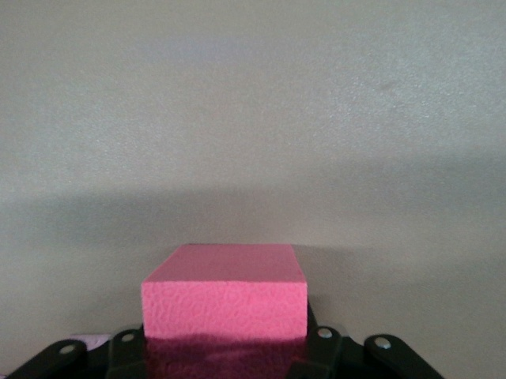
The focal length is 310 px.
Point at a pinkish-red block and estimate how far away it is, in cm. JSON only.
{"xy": [225, 305], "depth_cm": 10.7}
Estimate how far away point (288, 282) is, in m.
0.107
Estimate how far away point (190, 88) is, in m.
0.158
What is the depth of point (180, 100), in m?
0.159
